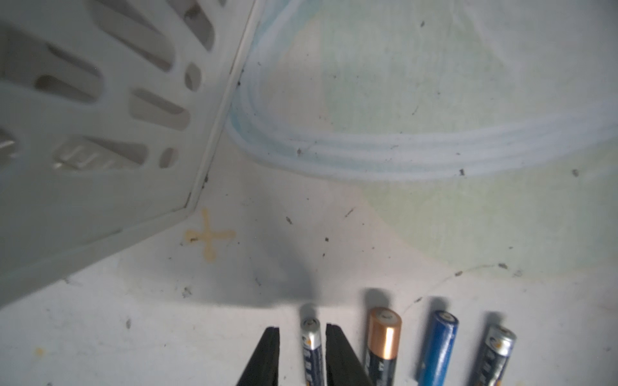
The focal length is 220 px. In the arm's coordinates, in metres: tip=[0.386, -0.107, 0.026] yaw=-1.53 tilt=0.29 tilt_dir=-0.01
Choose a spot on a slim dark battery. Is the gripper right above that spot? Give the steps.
Slim dark battery: pixel (311, 347)
Where the gripper would land: (303, 306)
Gap right in the picture ≈ 0.004 m
Gap up in the picture ≈ -0.017 m
Picture right, in the arm's axes = (cos(yaw), sin(yaw)) = (cos(-1.53), sin(-1.53)) = (0.041, -0.999)
Picture up, in the arm's axes = (-sin(yaw), cos(yaw)) = (0.999, 0.041)
Move = gap right * picture right + gap up * picture up = 0.004 * (0.041, -0.999) + (-0.017) * (0.999, 0.041) = (-0.017, -0.005) m
New position = tip + move = (0.386, -0.107) + (-0.017, -0.005) = (0.369, -0.112) m
Length of the move = sqrt((-0.017)^2 + (-0.005)^2) = 0.018 m
Lined up (within 0.02 m)? 0.018 < 0.02, so yes
